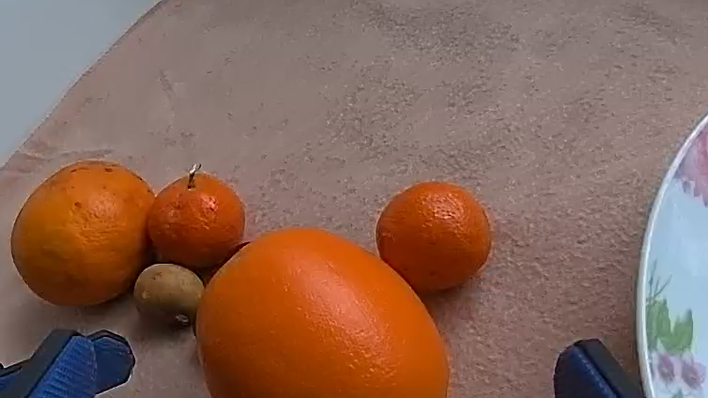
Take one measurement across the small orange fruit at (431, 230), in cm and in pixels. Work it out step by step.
Real span ≈ 3.5 cm
Edges: (396, 195), (474, 273)
Span in the image = √((474 - 396)² + (273 - 195)²) = 110 px
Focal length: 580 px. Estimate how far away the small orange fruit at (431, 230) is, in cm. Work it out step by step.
Depth = focal length · real span / span in the image = 580 · 3.5 / 110 = 18.5 cm
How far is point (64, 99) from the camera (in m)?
0.382
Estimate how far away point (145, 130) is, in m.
0.330
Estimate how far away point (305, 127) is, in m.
0.273
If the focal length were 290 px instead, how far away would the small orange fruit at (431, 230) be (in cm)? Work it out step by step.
Depth = focal length · real span / span in the image = 290 · 3.5 / 110 = 9.2 cm
